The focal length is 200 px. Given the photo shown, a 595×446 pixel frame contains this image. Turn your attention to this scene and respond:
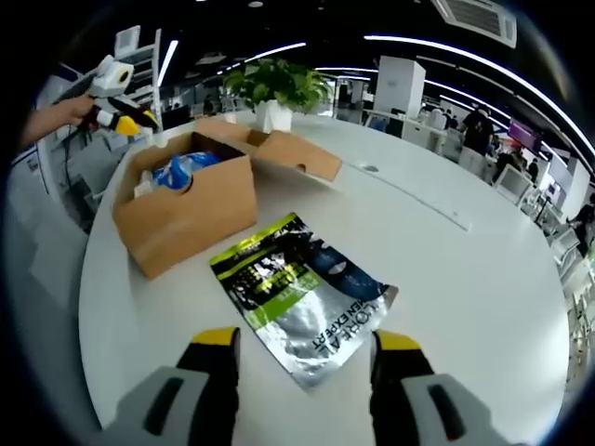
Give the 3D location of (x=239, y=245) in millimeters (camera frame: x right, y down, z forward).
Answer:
(-73, 7, 208)

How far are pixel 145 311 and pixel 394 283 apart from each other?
0.842 feet

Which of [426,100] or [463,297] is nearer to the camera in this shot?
[463,297]

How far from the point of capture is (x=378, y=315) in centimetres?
15.4

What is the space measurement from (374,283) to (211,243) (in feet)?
0.595

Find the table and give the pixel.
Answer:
(483,269)

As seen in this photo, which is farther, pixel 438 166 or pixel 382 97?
pixel 382 97

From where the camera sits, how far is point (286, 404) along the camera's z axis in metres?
0.100

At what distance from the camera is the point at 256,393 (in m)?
0.105

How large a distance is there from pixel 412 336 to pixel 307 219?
0.605 ft

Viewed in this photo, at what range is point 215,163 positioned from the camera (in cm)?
22.5

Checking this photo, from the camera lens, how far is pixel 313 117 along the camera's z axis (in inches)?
40.90

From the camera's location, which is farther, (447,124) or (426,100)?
(426,100)

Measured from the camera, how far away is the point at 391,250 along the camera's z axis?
0.219 metres

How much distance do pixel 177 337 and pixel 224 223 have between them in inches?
5.18

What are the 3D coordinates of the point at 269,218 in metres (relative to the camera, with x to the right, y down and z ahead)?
(-0.047, -0.027, 0.250)

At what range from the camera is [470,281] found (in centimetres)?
18.4

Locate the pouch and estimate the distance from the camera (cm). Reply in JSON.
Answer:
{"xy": [302, 297], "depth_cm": 16.5}

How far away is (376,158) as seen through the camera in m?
0.477
